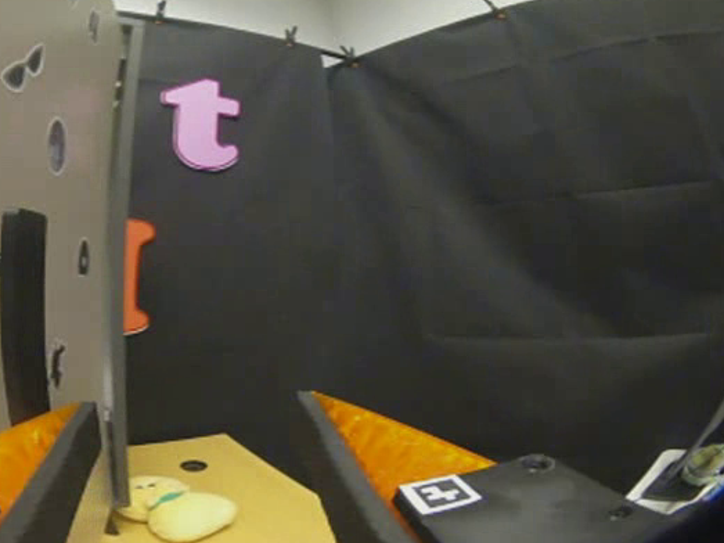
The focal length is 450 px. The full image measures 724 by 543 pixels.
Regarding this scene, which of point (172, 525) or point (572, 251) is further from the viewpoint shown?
point (572, 251)

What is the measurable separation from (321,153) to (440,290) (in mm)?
504

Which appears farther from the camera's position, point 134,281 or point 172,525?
point 134,281

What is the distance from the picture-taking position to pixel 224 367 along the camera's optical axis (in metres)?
0.996

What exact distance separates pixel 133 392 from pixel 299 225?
60.4cm

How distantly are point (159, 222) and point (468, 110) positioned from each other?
0.798 m

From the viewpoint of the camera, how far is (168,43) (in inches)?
35.46

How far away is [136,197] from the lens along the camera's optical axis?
0.854m

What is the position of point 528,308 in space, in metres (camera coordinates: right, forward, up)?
(0.384, 0.977, -0.093)

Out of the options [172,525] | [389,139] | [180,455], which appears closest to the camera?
[172,525]

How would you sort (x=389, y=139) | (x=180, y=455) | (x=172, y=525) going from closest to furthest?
(x=172, y=525) < (x=180, y=455) < (x=389, y=139)

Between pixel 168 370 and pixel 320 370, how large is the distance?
40.2cm

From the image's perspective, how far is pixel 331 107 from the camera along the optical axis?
49.39 inches

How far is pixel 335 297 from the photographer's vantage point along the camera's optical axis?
118.7 cm

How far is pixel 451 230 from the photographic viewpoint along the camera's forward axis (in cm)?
107.2

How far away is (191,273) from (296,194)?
1.161 feet

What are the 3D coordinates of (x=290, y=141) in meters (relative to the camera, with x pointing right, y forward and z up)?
(-0.169, 1.105, 0.376)

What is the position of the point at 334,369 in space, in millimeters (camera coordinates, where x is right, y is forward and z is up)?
(-62, 1189, -295)

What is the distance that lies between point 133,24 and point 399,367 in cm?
99.9

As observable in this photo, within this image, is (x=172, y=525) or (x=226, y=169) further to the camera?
(x=226, y=169)

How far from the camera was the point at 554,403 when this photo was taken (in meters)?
0.925

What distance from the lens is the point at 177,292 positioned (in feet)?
3.018

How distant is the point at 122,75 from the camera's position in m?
0.424
